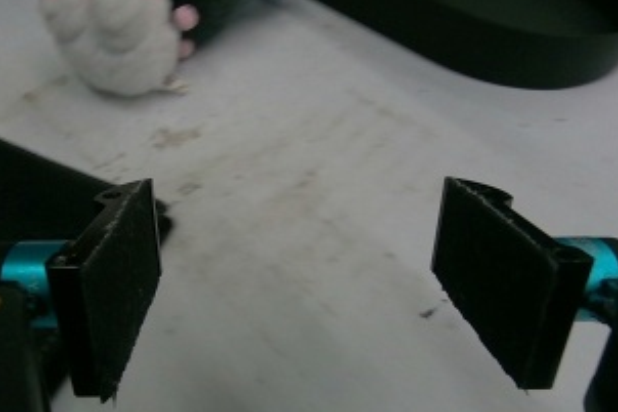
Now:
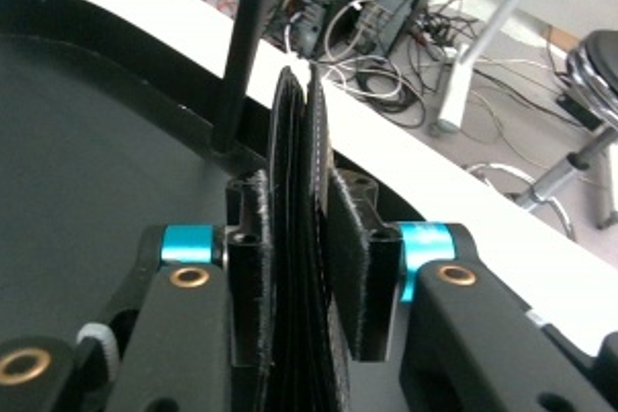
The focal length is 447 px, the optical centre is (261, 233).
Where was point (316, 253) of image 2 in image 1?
moved
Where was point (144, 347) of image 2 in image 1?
on the gripper
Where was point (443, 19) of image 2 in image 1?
out of view
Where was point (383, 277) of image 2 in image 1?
on the gripper
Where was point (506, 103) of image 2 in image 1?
out of view
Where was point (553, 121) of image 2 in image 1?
out of view
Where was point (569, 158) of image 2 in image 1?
out of view
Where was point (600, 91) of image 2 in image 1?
out of view
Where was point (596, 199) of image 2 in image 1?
out of view
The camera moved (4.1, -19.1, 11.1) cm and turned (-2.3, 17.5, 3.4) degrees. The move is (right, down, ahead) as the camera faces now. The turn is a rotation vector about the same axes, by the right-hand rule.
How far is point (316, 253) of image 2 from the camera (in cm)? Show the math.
In image 1: it moved, so can't triangulate
Depth by eye ≈ 10.1 cm
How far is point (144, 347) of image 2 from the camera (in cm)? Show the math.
In image 1: it moves with the camera, so can't triangulate
Depth by eye ≈ 6.0 cm
